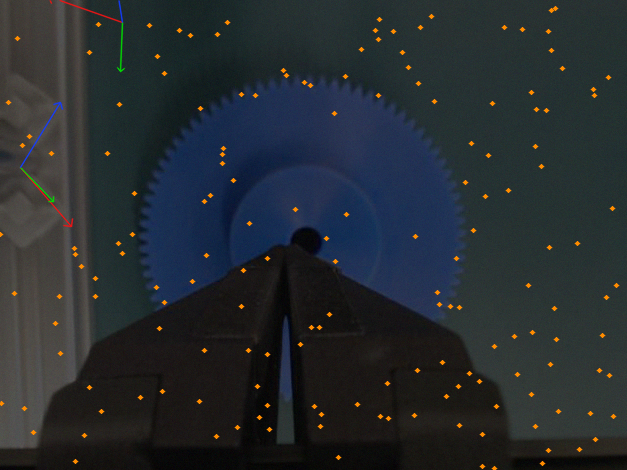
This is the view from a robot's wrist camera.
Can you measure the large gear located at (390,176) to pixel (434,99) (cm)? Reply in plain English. That's roughly 4.1 centimetres.
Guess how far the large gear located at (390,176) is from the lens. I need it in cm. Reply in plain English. 25.0 centimetres.
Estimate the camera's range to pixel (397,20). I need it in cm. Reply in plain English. Its depth is about 26.0 centimetres.
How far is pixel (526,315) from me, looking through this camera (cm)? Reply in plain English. Around 26.8 centimetres.
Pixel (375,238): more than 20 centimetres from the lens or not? Yes
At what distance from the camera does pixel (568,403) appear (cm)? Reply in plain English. The camera is 27.0 centimetres from pixel (568,403).
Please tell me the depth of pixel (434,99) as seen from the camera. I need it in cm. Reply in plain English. It's about 26.2 centimetres away.
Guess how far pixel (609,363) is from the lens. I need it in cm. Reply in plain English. Depth: 27.1 centimetres.
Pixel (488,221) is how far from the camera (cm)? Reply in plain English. Around 26.5 centimetres.
